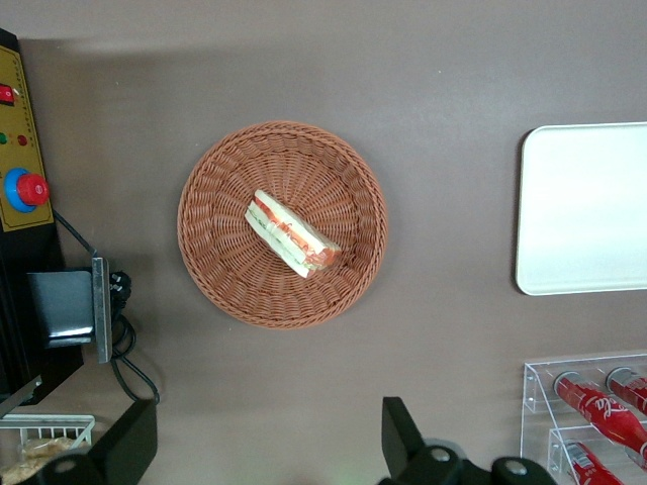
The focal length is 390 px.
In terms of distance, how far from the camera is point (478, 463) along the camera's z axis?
691 millimetres

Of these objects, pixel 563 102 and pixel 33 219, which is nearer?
pixel 33 219

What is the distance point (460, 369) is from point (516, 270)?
189 mm

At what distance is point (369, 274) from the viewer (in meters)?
0.565

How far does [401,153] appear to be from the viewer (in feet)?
1.947

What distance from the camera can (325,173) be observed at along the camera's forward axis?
0.579m

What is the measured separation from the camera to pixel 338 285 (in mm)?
588

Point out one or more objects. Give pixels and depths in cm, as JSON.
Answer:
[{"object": "sandwich", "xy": [291, 232], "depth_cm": 52.8}, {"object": "basket", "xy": [217, 263], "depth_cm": 58.5}]

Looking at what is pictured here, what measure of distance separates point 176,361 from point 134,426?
0.557 meters

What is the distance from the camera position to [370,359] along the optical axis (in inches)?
25.55

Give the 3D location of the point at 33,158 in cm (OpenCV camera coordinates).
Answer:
(-40.0, -12.3, 53.3)

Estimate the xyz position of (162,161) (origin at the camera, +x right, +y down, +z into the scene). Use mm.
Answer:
(-244, -129, 580)

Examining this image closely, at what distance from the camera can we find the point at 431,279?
630 mm

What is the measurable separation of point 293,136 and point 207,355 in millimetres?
371

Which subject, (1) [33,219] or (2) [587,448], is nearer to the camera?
(1) [33,219]

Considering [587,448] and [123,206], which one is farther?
[587,448]

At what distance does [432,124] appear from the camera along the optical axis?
1.929ft

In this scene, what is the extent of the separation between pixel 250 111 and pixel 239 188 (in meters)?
0.114
